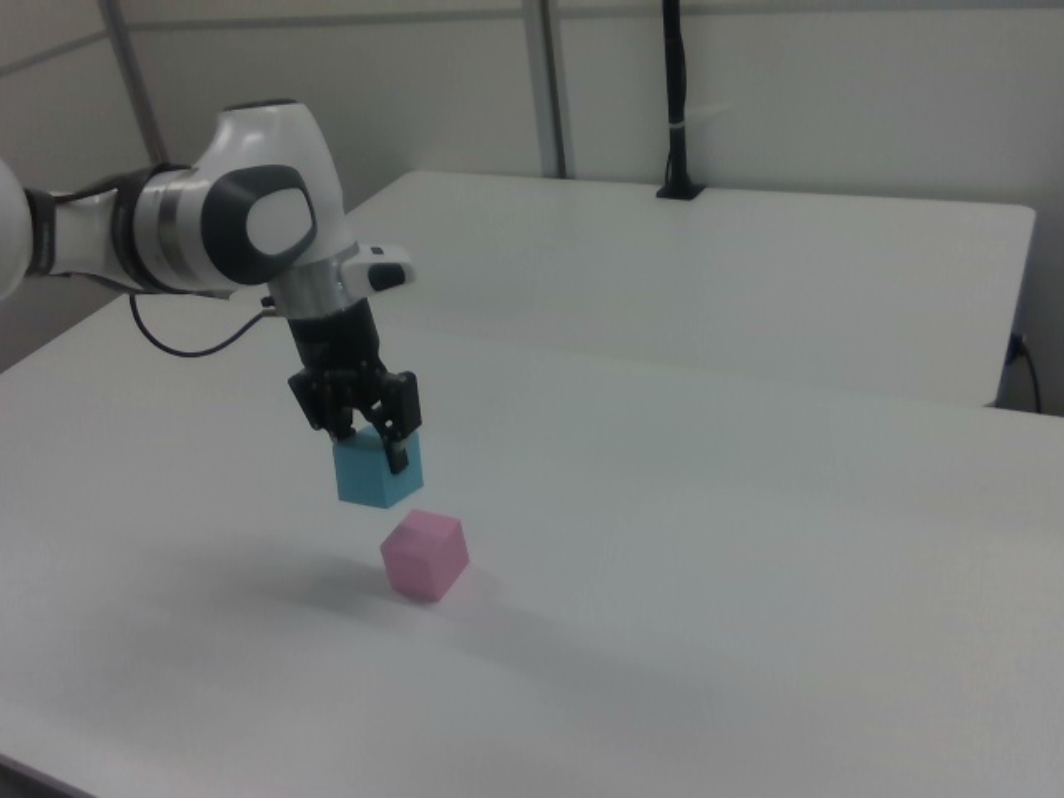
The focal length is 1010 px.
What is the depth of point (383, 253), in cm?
90.0
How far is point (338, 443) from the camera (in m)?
0.99
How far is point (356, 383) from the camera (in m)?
0.94
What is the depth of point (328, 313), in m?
0.90
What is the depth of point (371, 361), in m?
0.92
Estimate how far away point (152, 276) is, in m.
0.81
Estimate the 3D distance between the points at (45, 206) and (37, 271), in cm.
4.9
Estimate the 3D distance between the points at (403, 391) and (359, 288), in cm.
10.1
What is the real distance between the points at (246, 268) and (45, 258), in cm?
14.4
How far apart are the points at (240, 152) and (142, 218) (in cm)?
9.2
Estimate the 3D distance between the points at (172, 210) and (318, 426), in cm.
28.9
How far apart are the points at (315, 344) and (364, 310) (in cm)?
5.5
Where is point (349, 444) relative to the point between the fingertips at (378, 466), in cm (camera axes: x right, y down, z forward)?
-2.9, -2.1, 0.4
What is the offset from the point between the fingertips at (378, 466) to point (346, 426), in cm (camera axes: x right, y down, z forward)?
-3.1, -3.9, 0.0
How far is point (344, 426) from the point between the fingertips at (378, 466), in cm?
5.1
